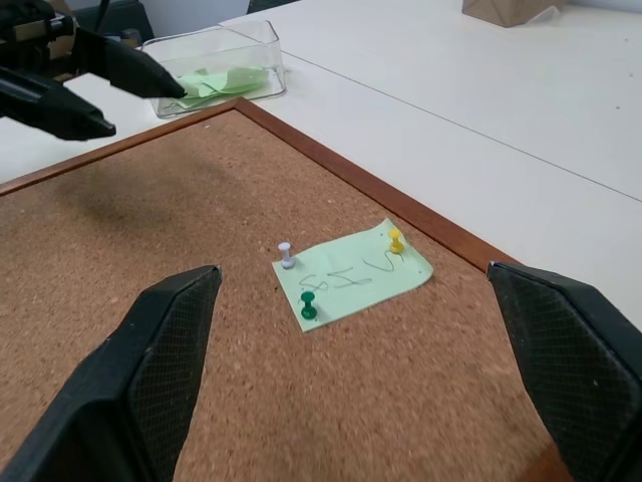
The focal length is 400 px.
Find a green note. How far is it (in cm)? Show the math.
Position in the image: (354, 271)
Edges: (286, 298), (414, 247)
Size in pixels = sqrt((414 - 286)^2 + (298 - 247)^2) = 138 px
True size ≈ 7.5 cm
Distance from the camera = focal length * true size / size in pixels = 400 * 7.5 / 138 = 21.7 cm
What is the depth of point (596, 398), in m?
0.06
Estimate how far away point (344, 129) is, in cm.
36.1
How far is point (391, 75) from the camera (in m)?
0.44
